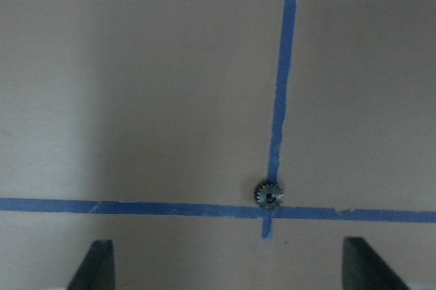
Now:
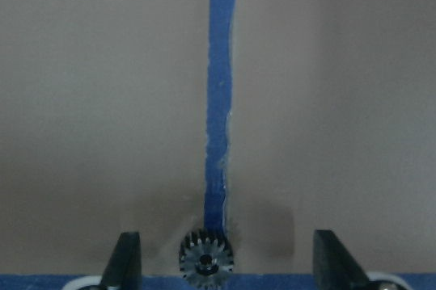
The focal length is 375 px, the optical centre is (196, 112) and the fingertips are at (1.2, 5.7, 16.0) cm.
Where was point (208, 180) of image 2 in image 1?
[270, 156]
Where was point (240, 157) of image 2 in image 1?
[288, 145]
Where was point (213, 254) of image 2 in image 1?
[272, 192]
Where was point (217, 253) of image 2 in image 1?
[274, 192]
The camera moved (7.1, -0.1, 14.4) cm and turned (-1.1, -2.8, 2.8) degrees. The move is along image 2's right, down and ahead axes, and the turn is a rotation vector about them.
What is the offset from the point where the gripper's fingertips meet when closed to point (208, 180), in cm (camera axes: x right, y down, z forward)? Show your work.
In image 1: (270, 156)
Lens distortion: small
Without the rotation = (270, 156) rotated by (1.1, 2.8, -2.8) degrees = (291, 145)
Shift in x = 291 - 208 = 83 px
Pixels from centre = 291 - 196 = 95 px
Depth = (focal length * move right - pixels from centre * move ahead) / shift = (375 * 7.1 - 95 * 14.4) / 83 = (2662.5 - 1368) / 83 = 1294.5 / 83 = 15.6 cm
Right of the camera = (x - centre x) * depth / focal length = (208 - 196) * 15.6 / 375 = 0.5 cm
Down from the camera = (y - centre y) * depth / focal length = (180 - 112) * 15.6 / 375 = 2.8 cm
From the fingertips = (right, down, depth) - fingertips = (0.5, 2.8, 15.6) - (1.2, 5.7, 16.0) = (-0.7, -2.9, -0.4) cm
Between the fingers? no
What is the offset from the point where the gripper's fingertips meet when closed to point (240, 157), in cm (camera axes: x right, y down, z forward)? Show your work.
In image 1: (288, 145)
Lens distortion: small
Without the rotation = (288, 145) rotated by (1.1, 2.8, -2.8) degrees = (309, 133)
Shift in x = 309 - 240 = 69 px
Pixels from centre = 309 - 196 = 113 px
Depth = (focal length * move right - pixels from centre * move ahead) / shift = (375 * 7.1 - 113 * 14.4) / 69 = (2662.5 - 1627.2) / 69 = 1035.3 / 69 = 15.0 cm
Right of the camera = (x - centre x) * depth / focal length = (240 - 196) * 15.0 / 375 = 1.8 cm
Down from the camera = (y - centre y) * depth / focal length = (157 - 112) * 15.0 / 375 = 1.8 cm
From the fingertips = (right, down, depth) - fingertips = (1.8, 1.8, 15.0) - (1.2, 5.7, 16.0) = (0.6, -3.9, -1.0) cm
Between the fingers? no
